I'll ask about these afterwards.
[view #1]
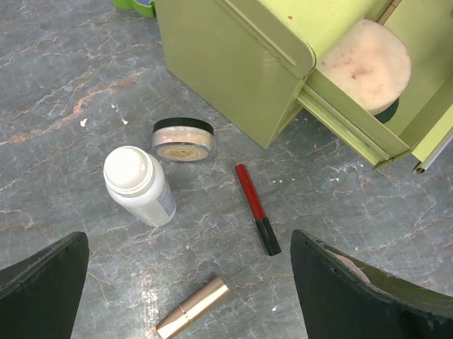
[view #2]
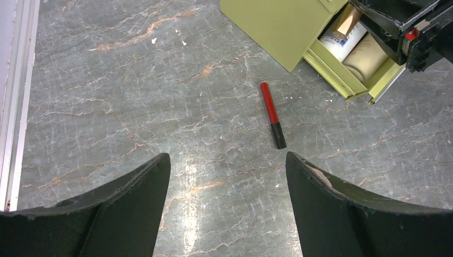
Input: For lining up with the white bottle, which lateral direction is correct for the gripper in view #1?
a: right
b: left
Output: b
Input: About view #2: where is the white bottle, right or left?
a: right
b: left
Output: a
